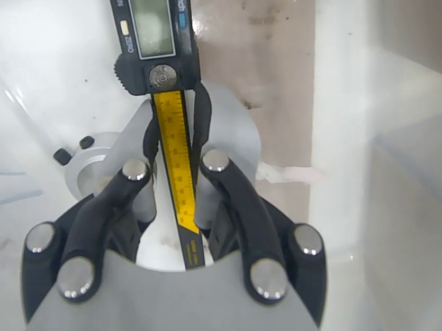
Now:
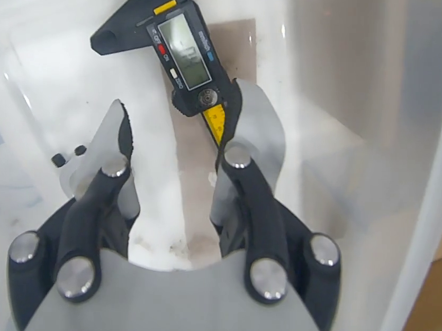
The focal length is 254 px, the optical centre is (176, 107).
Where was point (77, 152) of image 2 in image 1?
[82, 145]
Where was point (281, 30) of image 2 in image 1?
out of view
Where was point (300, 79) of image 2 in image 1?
[379, 27]
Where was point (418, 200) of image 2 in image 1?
out of view
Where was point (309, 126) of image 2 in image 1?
[387, 92]
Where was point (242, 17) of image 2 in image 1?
out of view
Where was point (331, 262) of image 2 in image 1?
on the gripper
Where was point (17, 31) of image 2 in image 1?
out of view
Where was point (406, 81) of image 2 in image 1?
out of view
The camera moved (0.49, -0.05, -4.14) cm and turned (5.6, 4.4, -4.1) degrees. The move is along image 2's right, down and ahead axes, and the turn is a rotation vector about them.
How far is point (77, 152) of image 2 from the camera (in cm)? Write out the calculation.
In image 1: (82, 145)
Lens distortion: small
With the camera's turn undone = (82, 145) rotated by (-5.6, -4.4, 4.1) degrees = (54, 165)
Disparity in x = 54 - 77 = -23 px
Pixels from centre = 54 - 176 = -122 px
Depth = (focal length * move right - pixels from centre * move ahead) / disparity = (254 * 0.49 - (-122) * (-4.14)) / (-23) = (124.46 - 505.08) / (-23) = -380.62 / (-23) = 16.5 cm
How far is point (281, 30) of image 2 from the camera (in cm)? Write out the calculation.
In image 1: out of view, so can't triangulate
Depth by eye: about 14.8 cm
